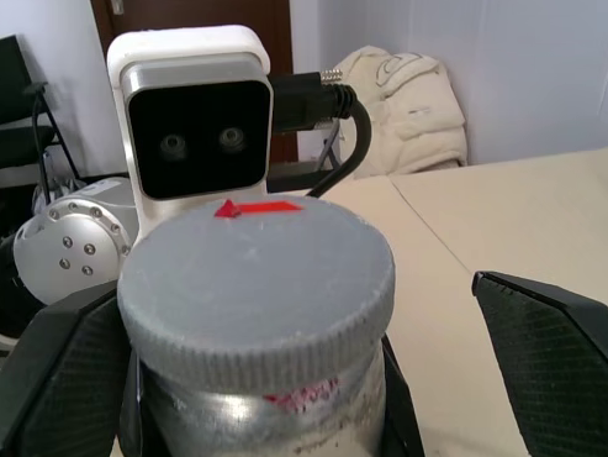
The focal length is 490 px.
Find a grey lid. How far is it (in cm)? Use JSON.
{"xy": [249, 304], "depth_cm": 7.4}
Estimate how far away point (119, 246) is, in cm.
22.3
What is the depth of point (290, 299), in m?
0.075
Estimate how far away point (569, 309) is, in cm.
7.2
